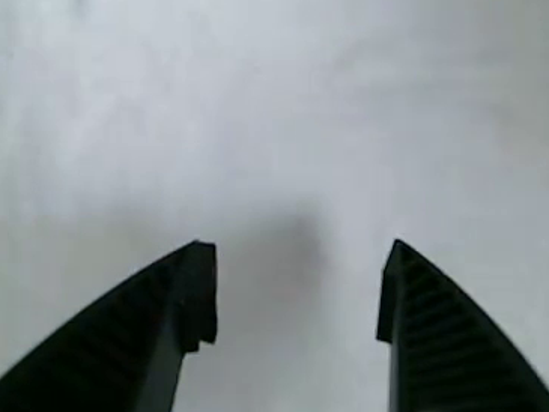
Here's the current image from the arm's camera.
what is distance of the spot at pixel (504, 173) to the camera
Reply in plain English. Around 147 millimetres.
Is the spot at pixel (17, 26) at less than 100 millimetres from the camera? Write 1 for yes and 0 for no. 0
camera to the spot at pixel (161, 109) distance pls
Reply in plain English. I'd estimate 158 millimetres.
